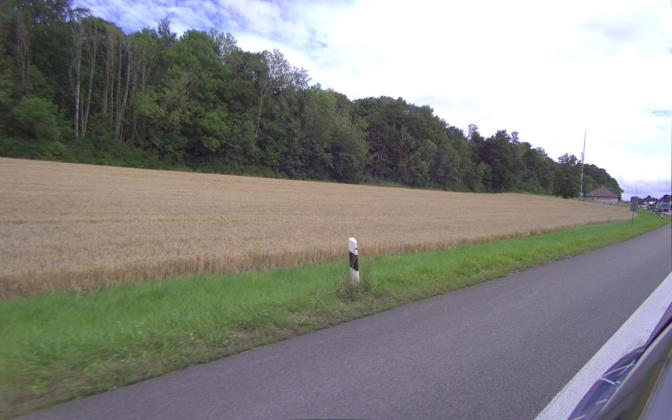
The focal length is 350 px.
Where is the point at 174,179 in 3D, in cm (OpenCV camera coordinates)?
(-1690, -277, 3747)

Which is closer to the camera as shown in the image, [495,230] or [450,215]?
[495,230]

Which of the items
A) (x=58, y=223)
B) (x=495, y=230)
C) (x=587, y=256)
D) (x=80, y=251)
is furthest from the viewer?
(x=495, y=230)

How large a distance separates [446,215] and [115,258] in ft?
87.6

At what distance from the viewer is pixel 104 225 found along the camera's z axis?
1265 centimetres

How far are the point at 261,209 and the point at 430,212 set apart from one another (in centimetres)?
1721

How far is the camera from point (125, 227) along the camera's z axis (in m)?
12.8

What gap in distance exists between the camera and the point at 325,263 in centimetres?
1163

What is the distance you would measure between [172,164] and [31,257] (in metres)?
53.8

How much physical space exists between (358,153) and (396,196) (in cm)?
3188

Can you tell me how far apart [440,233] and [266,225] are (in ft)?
31.8

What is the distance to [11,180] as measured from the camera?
22045 mm

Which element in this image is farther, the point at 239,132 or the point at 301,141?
the point at 301,141

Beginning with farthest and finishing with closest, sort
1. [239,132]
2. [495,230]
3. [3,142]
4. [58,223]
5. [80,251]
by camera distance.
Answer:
[239,132]
[3,142]
[495,230]
[58,223]
[80,251]

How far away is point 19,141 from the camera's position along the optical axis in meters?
44.1

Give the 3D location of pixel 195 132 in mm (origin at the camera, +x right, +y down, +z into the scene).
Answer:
(-23426, -12111, 59796)

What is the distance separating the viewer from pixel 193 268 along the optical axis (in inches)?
376

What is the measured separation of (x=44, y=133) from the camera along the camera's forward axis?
152 feet

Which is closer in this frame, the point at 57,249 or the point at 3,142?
the point at 57,249

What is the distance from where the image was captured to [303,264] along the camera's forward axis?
1110 centimetres

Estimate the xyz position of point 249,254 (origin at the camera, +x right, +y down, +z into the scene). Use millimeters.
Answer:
(-2535, 1430, 10700)

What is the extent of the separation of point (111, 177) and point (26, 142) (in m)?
24.4

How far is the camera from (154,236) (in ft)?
38.8
